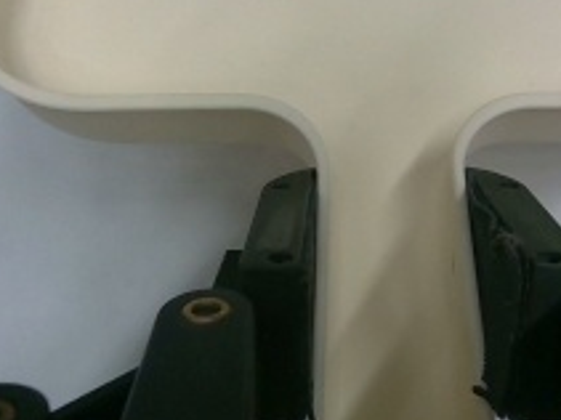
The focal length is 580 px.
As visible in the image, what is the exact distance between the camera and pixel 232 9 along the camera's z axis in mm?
135

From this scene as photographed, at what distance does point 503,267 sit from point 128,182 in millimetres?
128

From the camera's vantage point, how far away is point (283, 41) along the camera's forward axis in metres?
0.13

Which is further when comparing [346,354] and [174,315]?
[346,354]

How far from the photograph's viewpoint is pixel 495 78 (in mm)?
116

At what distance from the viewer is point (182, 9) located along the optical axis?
0.14 metres

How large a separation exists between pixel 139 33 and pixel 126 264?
6.8 centimetres

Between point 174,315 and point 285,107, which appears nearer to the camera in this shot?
point 174,315

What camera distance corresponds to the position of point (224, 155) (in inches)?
6.89

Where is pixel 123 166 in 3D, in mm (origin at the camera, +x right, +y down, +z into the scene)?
(-47, -13, 180)

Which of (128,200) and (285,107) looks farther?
(128,200)

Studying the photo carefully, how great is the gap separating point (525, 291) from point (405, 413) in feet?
0.10

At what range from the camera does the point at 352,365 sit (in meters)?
0.09

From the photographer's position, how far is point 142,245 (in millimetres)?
172

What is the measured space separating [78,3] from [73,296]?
81 mm

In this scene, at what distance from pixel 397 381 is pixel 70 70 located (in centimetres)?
9.5

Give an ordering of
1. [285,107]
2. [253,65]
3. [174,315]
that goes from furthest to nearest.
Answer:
1. [253,65]
2. [285,107]
3. [174,315]

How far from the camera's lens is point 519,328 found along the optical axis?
2.80 inches

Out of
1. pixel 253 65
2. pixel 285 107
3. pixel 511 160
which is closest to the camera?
pixel 285 107

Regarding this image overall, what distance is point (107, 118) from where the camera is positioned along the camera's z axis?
3.89 inches

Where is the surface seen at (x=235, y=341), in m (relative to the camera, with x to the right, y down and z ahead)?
(-0.005, 0.015, 0.067)

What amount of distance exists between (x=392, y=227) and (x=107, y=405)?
0.05 m

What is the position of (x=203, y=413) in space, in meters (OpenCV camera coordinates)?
(-0.007, 0.019, 0.057)
